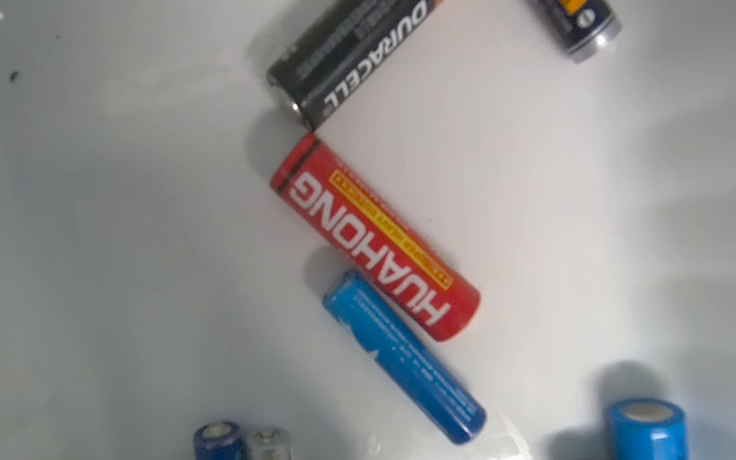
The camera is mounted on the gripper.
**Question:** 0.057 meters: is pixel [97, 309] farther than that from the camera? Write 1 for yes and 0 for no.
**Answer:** 1

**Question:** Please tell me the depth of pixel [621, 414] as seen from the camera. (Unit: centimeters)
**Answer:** 10.6 centimeters

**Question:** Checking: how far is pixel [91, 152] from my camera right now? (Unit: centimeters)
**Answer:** 9.0 centimeters

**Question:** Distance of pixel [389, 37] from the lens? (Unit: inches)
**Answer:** 3.5 inches

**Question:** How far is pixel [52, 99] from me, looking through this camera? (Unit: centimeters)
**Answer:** 8.8 centimeters

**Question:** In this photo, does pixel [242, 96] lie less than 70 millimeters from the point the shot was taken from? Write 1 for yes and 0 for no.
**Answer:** 0

